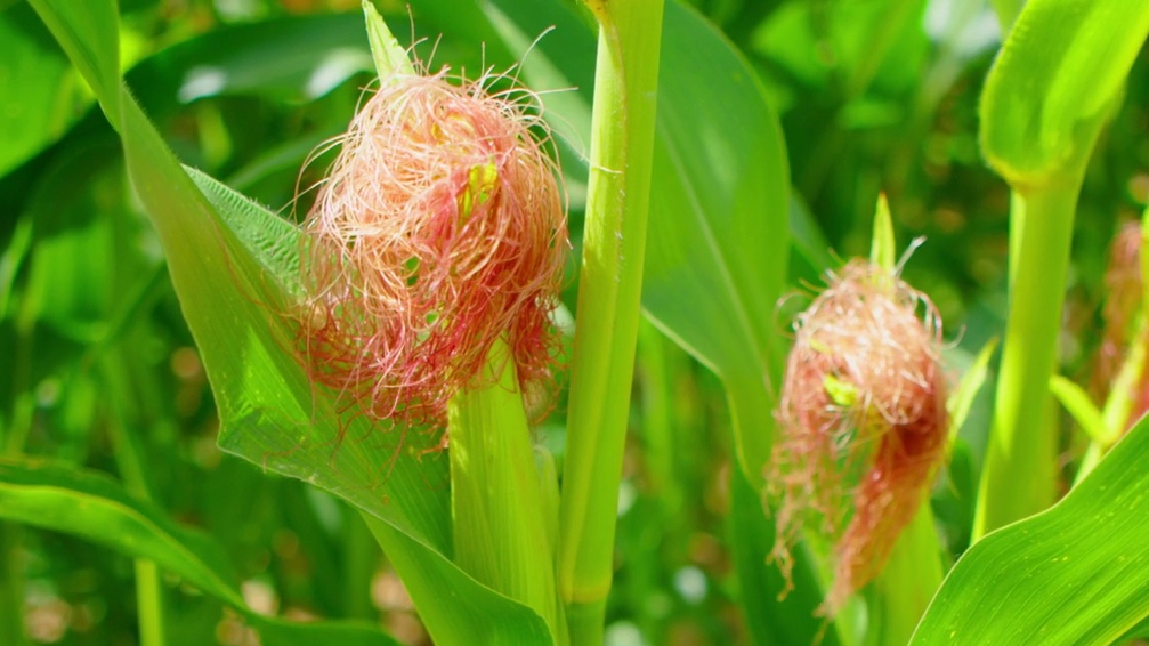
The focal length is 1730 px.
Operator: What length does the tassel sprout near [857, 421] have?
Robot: roughly 11.1 centimetres
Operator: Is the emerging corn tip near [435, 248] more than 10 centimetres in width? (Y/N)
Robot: N
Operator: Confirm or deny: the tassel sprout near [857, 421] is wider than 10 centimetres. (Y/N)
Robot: N
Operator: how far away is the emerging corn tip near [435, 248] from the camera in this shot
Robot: roughly 45.5 centimetres
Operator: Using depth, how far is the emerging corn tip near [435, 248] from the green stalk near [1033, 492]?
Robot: roughly 20.8 centimetres
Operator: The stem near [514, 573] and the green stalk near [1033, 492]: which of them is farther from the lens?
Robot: the green stalk
